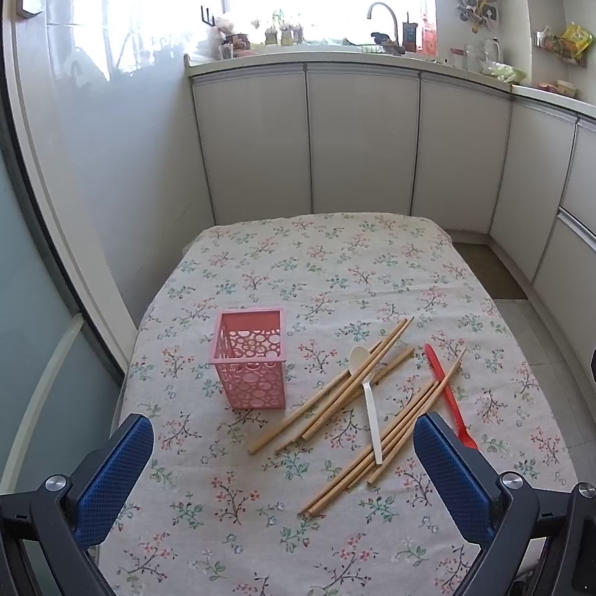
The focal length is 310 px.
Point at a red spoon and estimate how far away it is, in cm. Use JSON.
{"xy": [433, 363], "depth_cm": 40.0}
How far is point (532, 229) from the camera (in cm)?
83.2
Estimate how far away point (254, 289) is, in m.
0.556
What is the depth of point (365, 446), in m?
0.334
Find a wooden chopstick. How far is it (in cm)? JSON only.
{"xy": [399, 329], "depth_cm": 42.9}
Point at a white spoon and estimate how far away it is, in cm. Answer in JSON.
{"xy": [360, 354], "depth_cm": 41.0}
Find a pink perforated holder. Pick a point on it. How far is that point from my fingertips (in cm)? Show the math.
Where the fingertips would meet: at (284, 406), depth ≈ 13.1 cm
Pink perforated holder: at (258, 373), depth ≈ 32.5 cm
Forward = object depth − fingertip depth = 32.5 − 13.1 = 19.4 cm
Right of the fingertips ≈ -2.7 cm
Down from the fingertips ≈ 1.5 cm
Distance = √(forward² + right² + down²) = √(19.4² + (-2.7)² + 1.5²) = 19.6 cm
